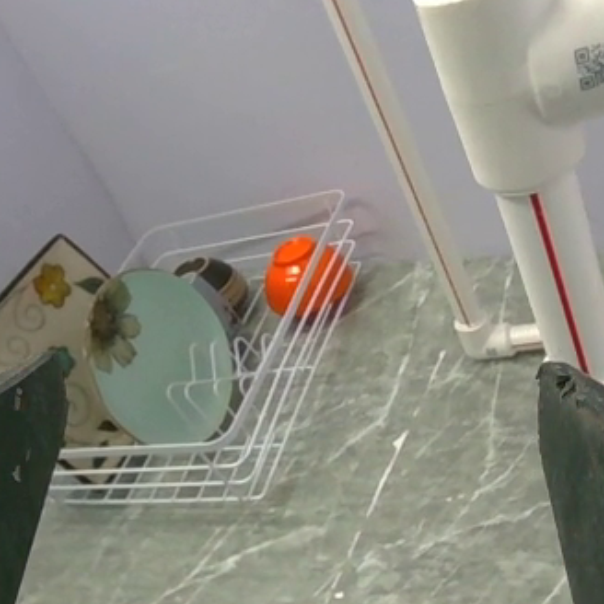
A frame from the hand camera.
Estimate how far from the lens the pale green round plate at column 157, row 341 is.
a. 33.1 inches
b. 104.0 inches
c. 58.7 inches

a

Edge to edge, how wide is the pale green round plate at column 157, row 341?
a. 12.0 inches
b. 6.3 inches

b

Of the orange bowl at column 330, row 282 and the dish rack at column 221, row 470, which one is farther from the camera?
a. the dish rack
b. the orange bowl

b

